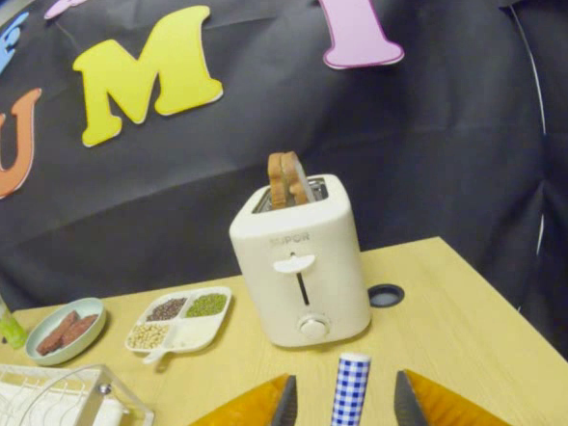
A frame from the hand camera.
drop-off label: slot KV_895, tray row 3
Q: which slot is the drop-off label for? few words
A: slot KV_895
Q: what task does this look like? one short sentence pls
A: It looks like a breakfast task, probably handling bread at the toaster.
Q: farther from camera: the spot at (x=345, y=418) or the white toaster at (x=302, y=273)?
A: white toaster
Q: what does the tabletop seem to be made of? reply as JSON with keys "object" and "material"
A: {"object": "tabletop", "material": "wood or wood-look laminate"}
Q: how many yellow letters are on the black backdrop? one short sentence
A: There is one yellow letter, an M.
